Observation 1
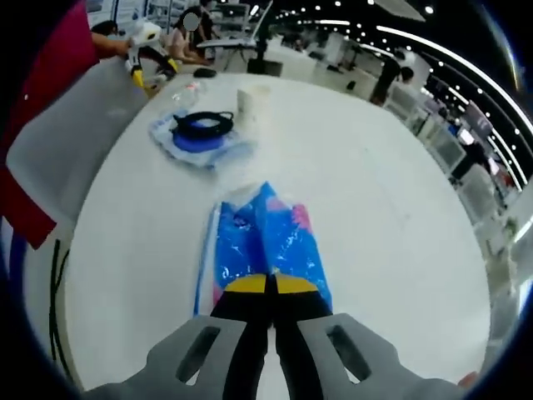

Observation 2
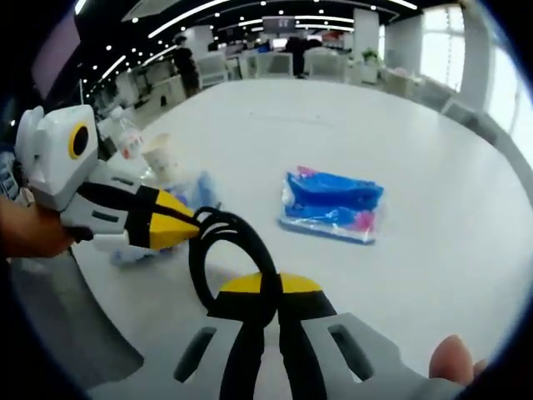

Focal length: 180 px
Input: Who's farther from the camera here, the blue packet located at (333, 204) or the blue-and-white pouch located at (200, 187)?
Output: the blue-and-white pouch
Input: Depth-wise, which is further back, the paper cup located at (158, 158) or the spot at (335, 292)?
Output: the paper cup located at (158, 158)
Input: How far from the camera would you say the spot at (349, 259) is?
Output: 182 mm
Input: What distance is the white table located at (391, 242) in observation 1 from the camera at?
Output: 240 mm
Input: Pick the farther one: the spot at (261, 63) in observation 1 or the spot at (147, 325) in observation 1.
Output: the spot at (261, 63) in observation 1
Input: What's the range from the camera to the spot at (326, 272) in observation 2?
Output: 176 mm
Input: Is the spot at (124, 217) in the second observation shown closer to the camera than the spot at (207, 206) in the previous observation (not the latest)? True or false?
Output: true
